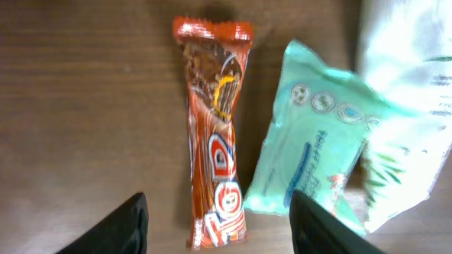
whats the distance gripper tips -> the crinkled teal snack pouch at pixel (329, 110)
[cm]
8.9 cm
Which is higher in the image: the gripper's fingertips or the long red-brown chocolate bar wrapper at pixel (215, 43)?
the long red-brown chocolate bar wrapper at pixel (215, 43)
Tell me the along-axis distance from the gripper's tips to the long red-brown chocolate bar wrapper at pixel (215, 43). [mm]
86 mm
